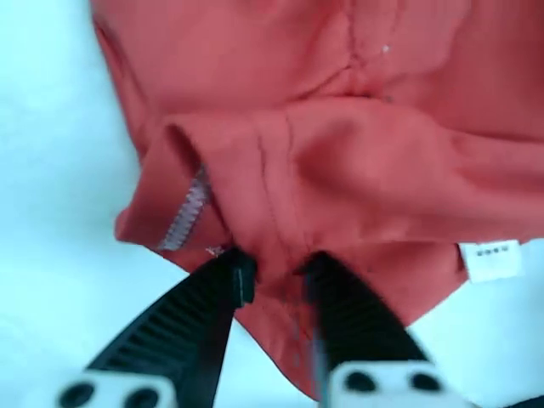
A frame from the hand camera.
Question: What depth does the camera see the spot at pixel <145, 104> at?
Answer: 12.0 cm

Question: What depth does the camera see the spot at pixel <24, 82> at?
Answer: 11.5 cm

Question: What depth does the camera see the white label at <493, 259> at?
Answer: 15.7 cm

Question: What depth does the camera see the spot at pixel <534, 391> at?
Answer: 21.6 cm

